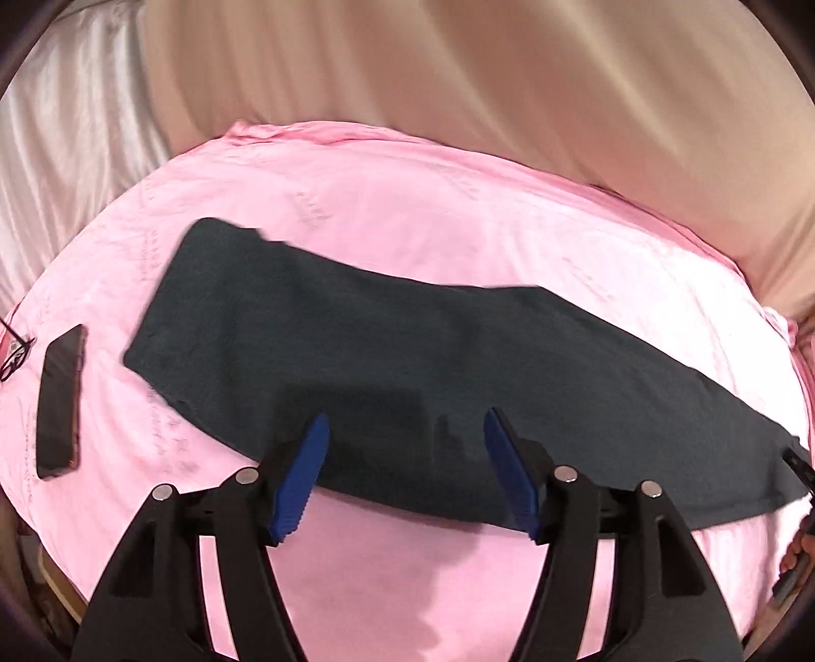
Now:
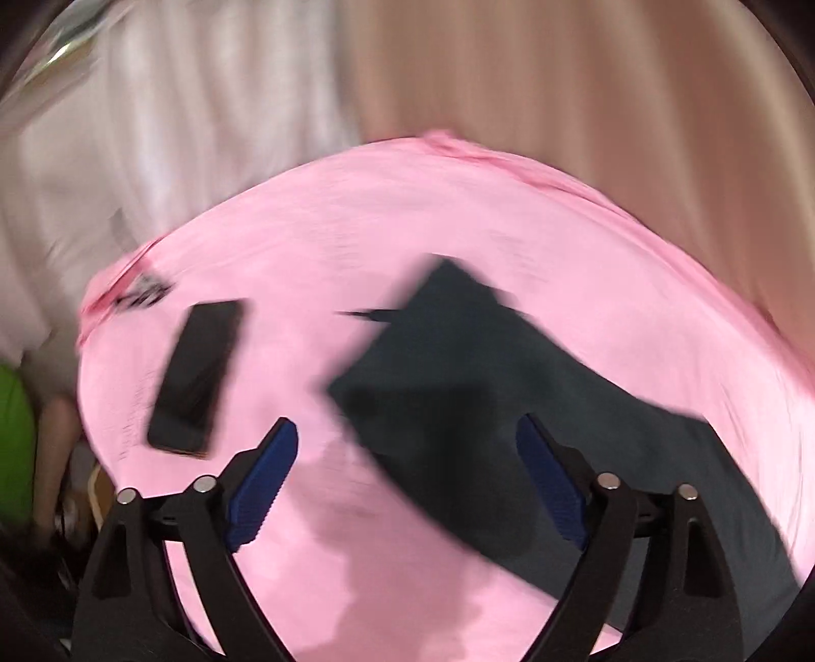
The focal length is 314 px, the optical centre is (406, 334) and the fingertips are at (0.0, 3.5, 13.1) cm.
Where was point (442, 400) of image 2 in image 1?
[218, 336]
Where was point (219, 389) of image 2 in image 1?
[78, 404]
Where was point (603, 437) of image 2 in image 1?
[398, 326]
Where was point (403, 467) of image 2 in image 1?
[202, 409]
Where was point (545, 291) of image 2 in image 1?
[330, 225]
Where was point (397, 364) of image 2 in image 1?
[168, 315]
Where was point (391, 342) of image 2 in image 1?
[162, 299]
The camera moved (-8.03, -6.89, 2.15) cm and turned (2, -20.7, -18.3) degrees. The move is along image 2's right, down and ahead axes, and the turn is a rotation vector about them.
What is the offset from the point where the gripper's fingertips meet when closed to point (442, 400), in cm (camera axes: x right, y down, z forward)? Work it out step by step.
Same point in image 1: (218, 336)
Lens distortion: too large to triangulate
Estimated depth ≈ 22.2 cm
Right of the camera = (x − centre x) × depth ÷ focal length = (442 − 406) × 22.2 ÷ 314 = 2.5 cm
Down from the camera = (y − centre y) × depth ÷ focal length = (400 − 334) × 22.2 ÷ 314 = 4.7 cm
From the fingertips = (right, down, depth) − fingertips = (2.5, 4.7, 22.2) − (0.0, 3.5, 13.1) = (2.5, 1.2, 9.1) cm
Between the fingers? no
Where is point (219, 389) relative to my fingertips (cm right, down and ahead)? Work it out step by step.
Same point in image 1: (78, 404)
Lens distortion: too large to triangulate
Estimated depth ≈ 24.8 cm
Right of the camera ≈ -17.2 cm
Down from the camera ≈ 5.1 cm
From the fingertips = (right, down, depth) − fingertips = (-17.2, 5.1, 24.8) − (0.0, 3.5, 13.1) = (-17.2, 1.6, 11.7) cm
Between the fingers? no
